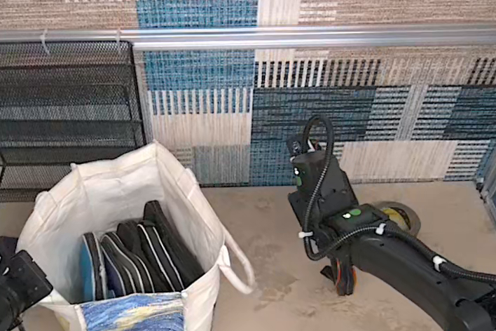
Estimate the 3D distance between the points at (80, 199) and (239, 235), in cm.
37.1
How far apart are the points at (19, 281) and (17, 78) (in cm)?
52.9
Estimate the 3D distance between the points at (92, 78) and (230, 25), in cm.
29.0
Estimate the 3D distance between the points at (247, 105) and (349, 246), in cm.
51.4
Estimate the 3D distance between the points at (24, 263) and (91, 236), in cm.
27.6
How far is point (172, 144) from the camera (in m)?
1.173
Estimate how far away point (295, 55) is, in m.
1.014
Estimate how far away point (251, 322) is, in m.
1.028
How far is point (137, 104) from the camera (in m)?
1.045
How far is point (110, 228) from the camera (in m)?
1.023
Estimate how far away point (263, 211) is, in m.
1.193
